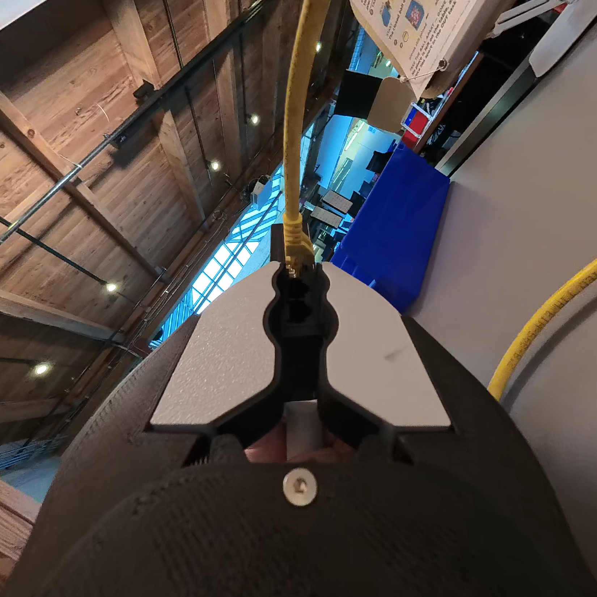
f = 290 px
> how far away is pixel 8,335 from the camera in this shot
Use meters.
About 3.3 metres
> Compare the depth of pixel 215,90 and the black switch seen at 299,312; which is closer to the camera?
The black switch seen at 299,312
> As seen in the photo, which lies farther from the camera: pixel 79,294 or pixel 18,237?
Pixel 79,294
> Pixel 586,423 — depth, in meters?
About 0.1 metres
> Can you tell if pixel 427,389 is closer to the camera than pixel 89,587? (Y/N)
N
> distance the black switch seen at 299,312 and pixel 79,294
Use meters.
About 4.8 metres
